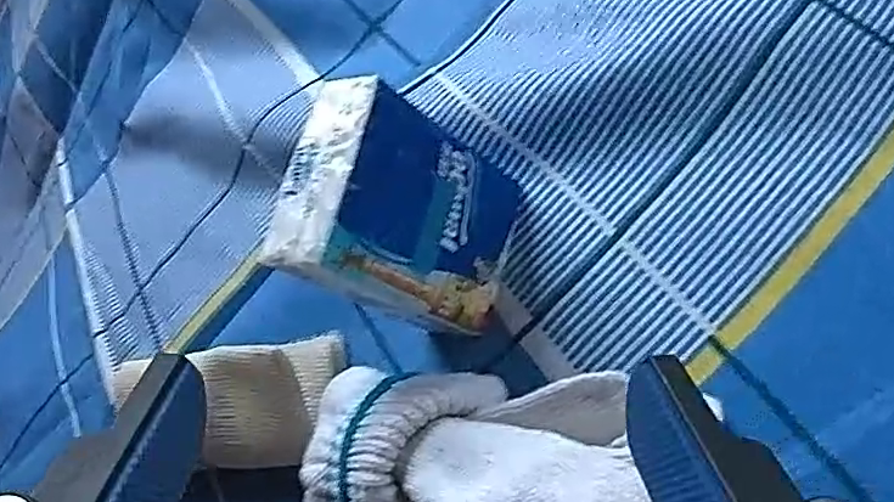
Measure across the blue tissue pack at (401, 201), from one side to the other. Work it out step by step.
Actual span: about 5.2 cm
Opposite edges: (367, 305), (429, 118)
Span in pixels = sqrt((429 - 367)^2 + (305 - 118)^2) = 197 px
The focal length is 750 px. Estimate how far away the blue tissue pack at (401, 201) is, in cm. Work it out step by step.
Depth = focal length * actual span / span in pixels = 750 * 5.2 / 197 = 19.8 cm
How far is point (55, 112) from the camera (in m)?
0.48
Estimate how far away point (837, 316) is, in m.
0.16
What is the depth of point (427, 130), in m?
0.20
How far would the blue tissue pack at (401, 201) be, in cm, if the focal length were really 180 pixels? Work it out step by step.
Depth = focal length * actual span / span in pixels = 180 * 5.2 / 197 = 4.8 cm
